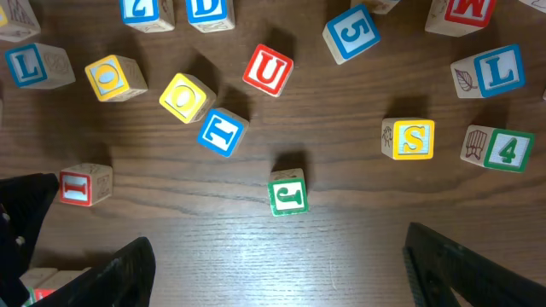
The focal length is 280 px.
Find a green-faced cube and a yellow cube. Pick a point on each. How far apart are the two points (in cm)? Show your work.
Green-faced cube: at (287, 190), depth ≈ 22.5 cm
Yellow cube: at (114, 75), depth ≈ 21.9 cm
Difference in the image plane ≈ 16.6 cm
Depth difference = 22.5 - 21.9 = 0.6 cm
Distance = sqrt(difference in the image plane^2 + depth difference^2) = sqrt(16.6^2 + 0.6^2) = 16.6 cm
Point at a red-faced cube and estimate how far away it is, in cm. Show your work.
Location: (270, 67)
Edge pixels: (250, 61), (287, 80)
Size in pixels = sqrt((287 - 250)^2 + (80 - 61)^2) = 42 px
Real size ≈ 3.2 cm
Depth = focal length * real size / size in pixels = 280 * 3.2 / 42 = 21.3 cm
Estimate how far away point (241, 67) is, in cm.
23.9
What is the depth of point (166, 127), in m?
0.255
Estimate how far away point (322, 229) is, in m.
0.260
